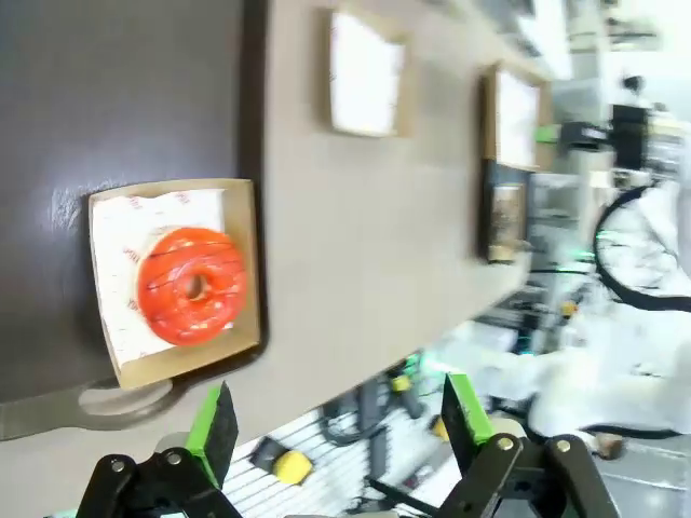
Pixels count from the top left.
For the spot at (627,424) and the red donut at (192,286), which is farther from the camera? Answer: the spot at (627,424)
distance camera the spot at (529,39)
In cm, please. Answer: approximately 91.3 cm
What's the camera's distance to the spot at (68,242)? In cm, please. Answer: approximately 23.9 cm
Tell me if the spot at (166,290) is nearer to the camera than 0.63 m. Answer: yes
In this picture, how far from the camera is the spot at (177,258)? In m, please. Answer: approximately 0.272 m
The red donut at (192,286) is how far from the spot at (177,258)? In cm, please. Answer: approximately 2.7 cm
